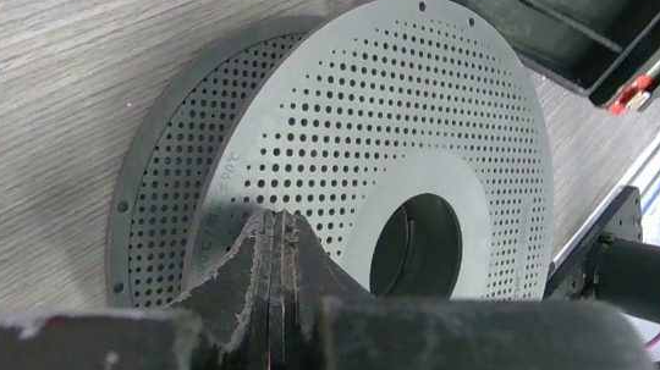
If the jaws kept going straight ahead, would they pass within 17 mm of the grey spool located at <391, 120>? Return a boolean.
False

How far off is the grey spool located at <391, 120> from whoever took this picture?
180 mm.

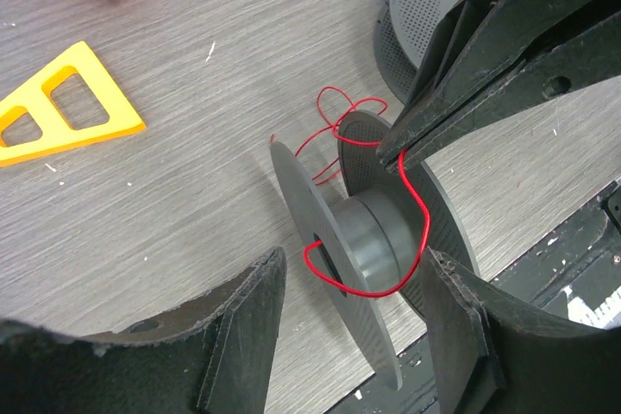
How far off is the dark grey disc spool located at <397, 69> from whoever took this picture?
433 mm.

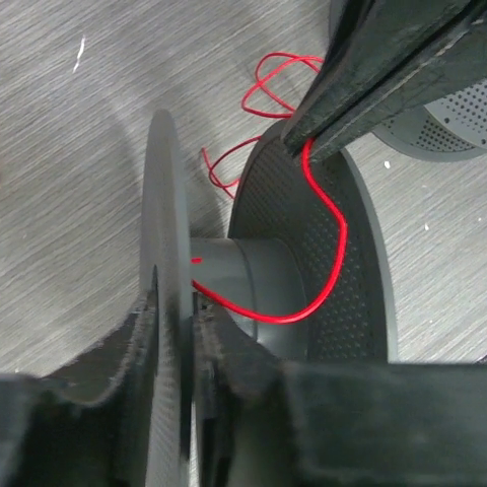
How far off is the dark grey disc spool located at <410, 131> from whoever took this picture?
318 mm.

